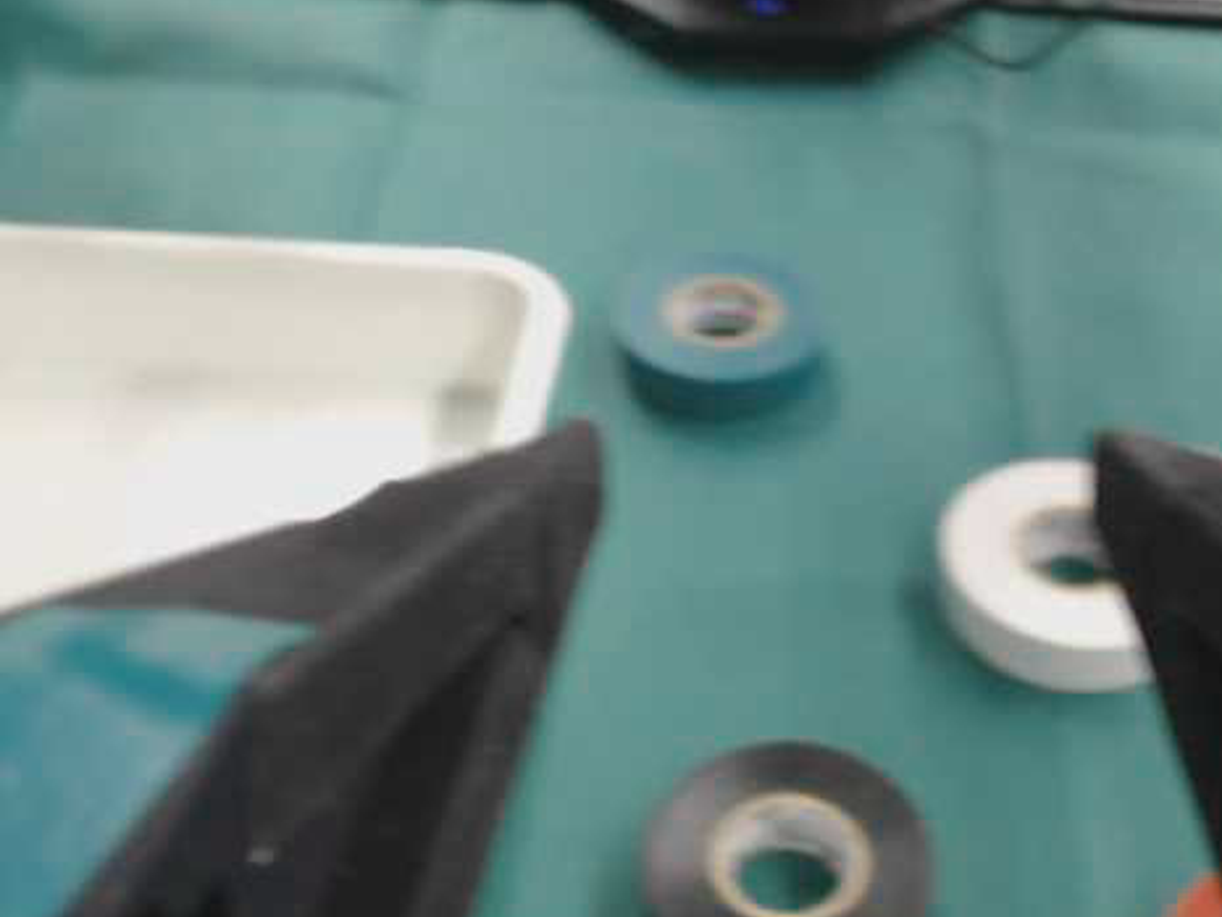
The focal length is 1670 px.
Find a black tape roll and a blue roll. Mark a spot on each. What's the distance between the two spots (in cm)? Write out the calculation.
Black tape roll: pixel (784, 794), depth ≈ 41.4 cm
Blue roll: pixel (716, 332), depth ≈ 57.1 cm
Gap in the image plane ≈ 12.3 cm
Depth gap = 57.1 − 41.4 = 15.7 cm
Total distance = √(gap in the image plane² + depth gap²) = √(12.3² + 15.7²) = 19.9 cm
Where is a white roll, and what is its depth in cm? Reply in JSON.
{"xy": [1036, 603], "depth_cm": 46.9}
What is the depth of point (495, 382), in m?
0.546
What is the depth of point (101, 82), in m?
0.696
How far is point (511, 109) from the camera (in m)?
0.697
